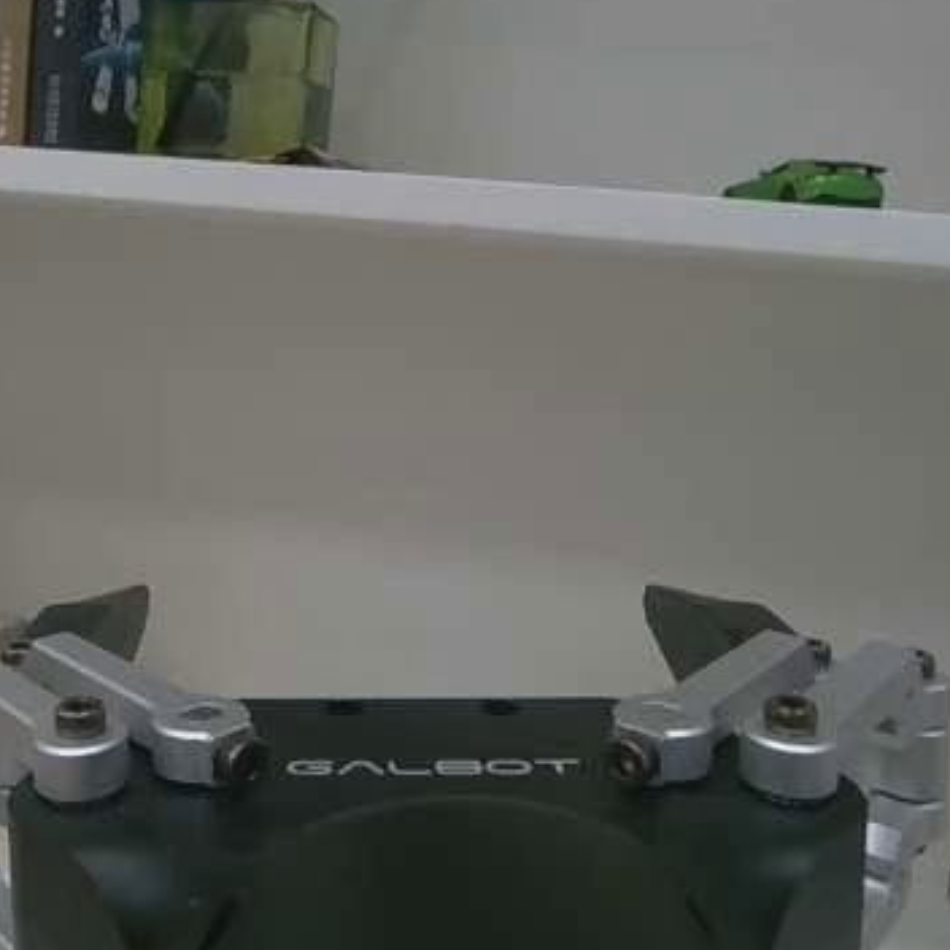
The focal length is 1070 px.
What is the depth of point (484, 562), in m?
0.64
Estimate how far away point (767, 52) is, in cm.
58.8
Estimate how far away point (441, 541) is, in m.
0.65
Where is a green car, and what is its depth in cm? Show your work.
Pixel: (846, 184)
Edges: (755, 178), (881, 186)
Size in the image = √((881 - 755)² + (186 - 178)²) = 126 px
True size ≈ 4.9 cm
Distance = focal length × true size / size in the image = 1070 × 4.9 / 126 = 41.6 cm
